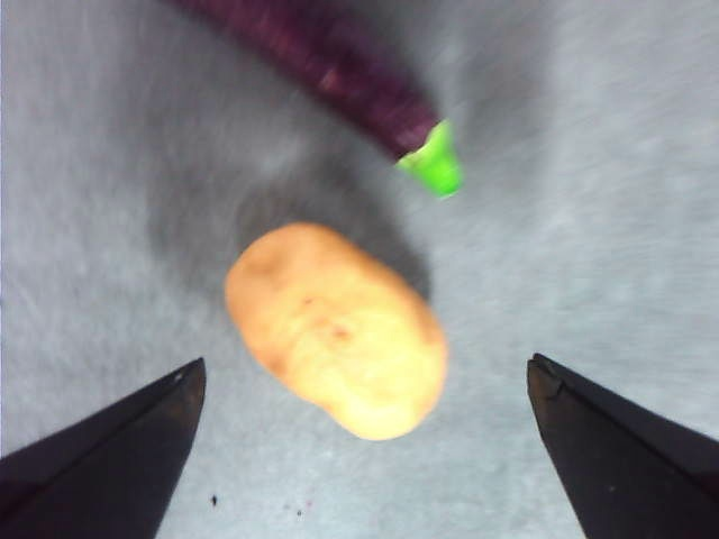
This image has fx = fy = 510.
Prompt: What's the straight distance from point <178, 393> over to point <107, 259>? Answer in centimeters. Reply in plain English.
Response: Just about 12 cm.

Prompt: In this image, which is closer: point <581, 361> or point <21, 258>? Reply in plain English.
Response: The closer one is point <21, 258>.

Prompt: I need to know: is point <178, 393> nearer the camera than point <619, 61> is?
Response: Yes.

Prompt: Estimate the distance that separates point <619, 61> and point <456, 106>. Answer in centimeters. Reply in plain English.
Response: About 8 cm apart.

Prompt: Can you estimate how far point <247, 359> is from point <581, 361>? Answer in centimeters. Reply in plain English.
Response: I'd say 17 cm.

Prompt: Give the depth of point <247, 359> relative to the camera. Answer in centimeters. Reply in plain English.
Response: That's 23 cm.

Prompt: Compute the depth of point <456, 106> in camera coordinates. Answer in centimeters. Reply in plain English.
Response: 23 cm, roughly.

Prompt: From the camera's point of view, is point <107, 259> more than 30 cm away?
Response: No.

